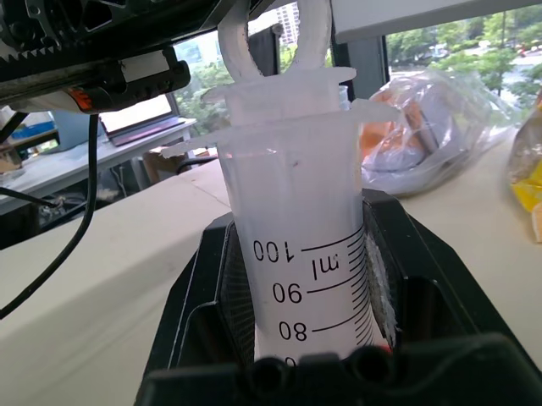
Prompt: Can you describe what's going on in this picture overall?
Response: A black gripper is holding a large translucent plastic syringe, marked in millilitres, above or on a pale tabletop. Clear plastic bags sit on the table to the right, and a laptop rests on another desk at the left. Behind them, windows look out on green trees.

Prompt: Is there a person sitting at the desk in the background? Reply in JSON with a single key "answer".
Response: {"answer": "no"}

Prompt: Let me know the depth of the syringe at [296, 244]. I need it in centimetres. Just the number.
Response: 7.4

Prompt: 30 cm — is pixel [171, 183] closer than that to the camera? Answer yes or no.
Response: No

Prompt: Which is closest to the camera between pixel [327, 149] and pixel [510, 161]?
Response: pixel [327, 149]

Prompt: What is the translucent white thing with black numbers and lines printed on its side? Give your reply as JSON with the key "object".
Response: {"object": "a large plastic syringe"}

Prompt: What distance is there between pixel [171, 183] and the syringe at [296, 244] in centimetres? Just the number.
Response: 53.4

